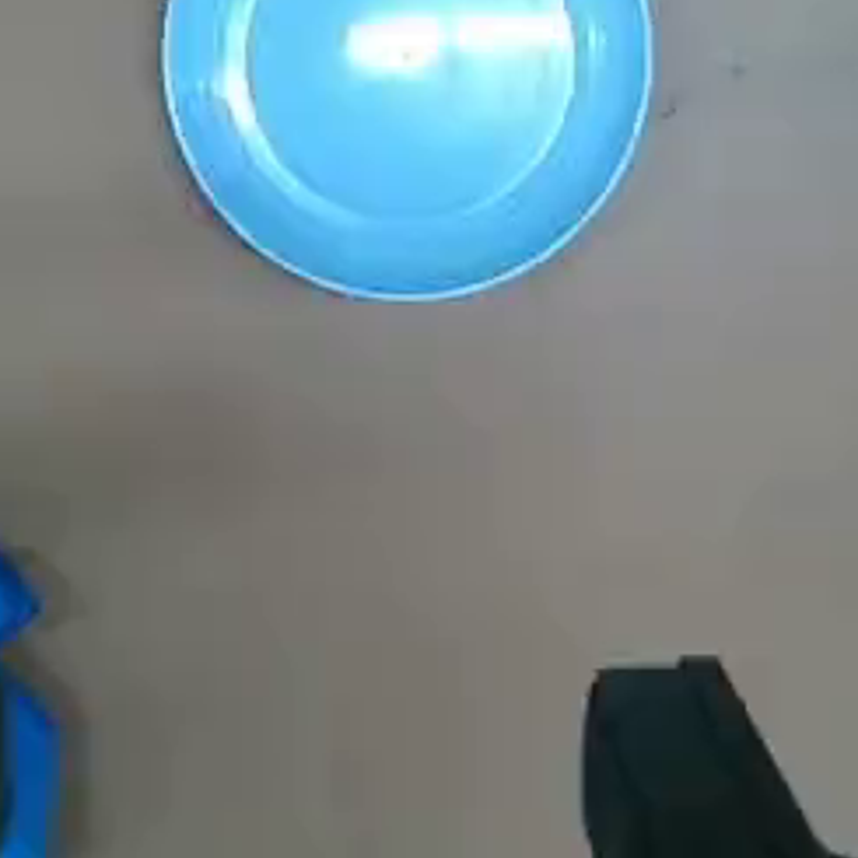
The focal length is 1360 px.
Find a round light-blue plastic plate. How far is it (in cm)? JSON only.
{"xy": [407, 36], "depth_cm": 56.5}
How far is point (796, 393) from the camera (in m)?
0.591
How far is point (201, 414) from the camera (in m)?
0.587
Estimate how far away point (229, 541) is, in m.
0.594
